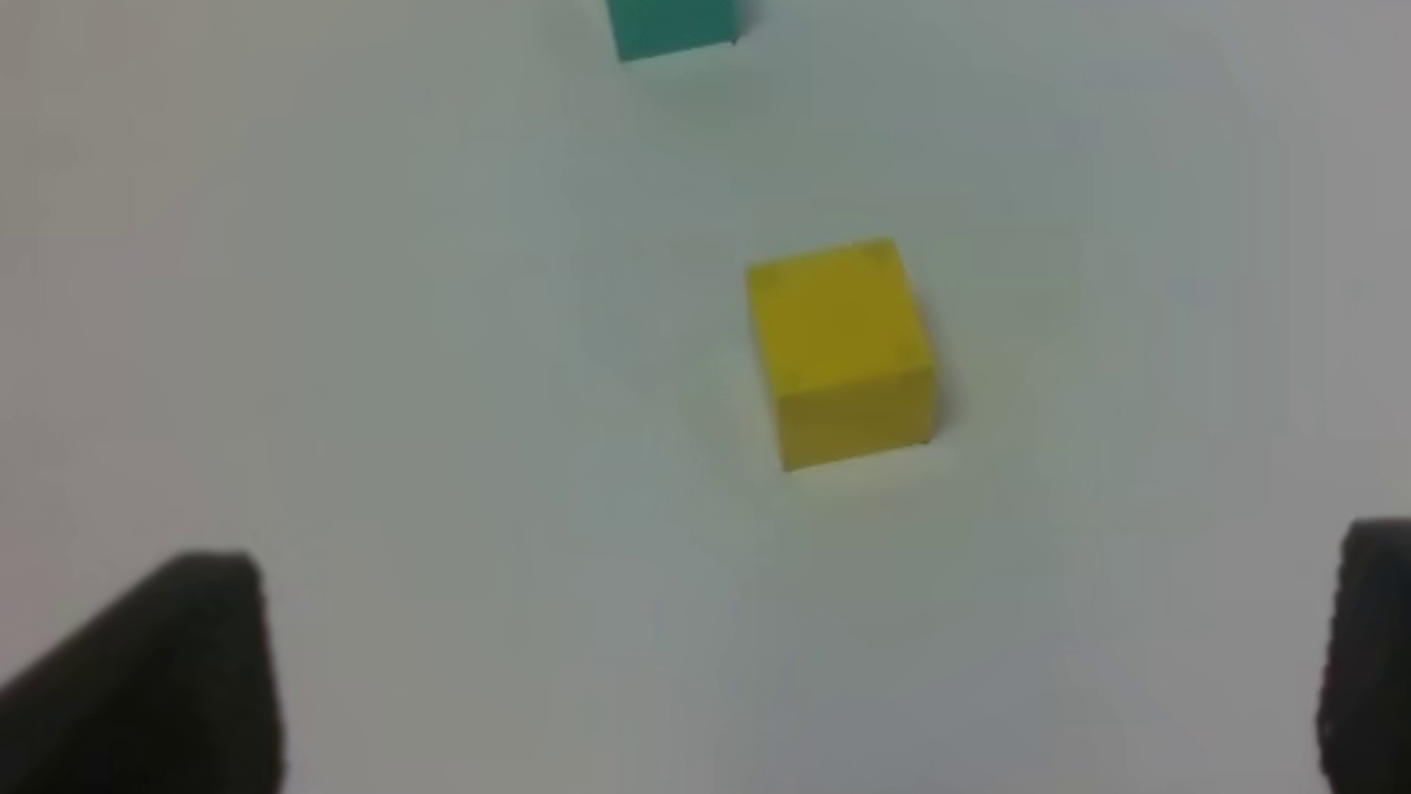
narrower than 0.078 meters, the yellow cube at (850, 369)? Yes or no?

Yes.

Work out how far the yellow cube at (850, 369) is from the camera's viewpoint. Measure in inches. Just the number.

14.5

